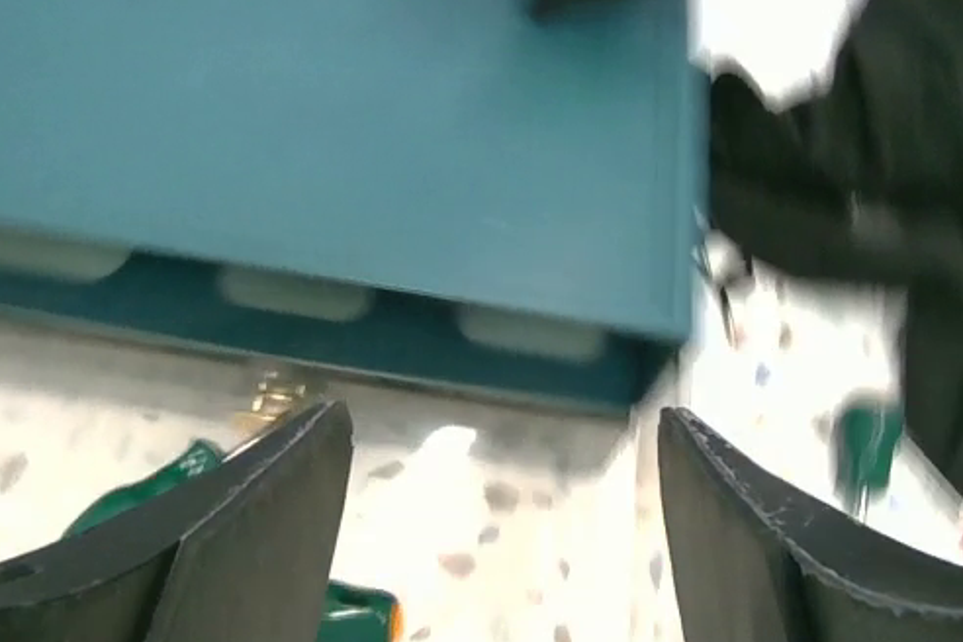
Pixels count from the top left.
If the camera were level and pointing due south, would the teal box at column 200, row 57 be toward the east or west?
Answer:
east
If you stood in front of the camera looking at it, would the teal box at column 200, row 57 be on your right?
Answer:
yes
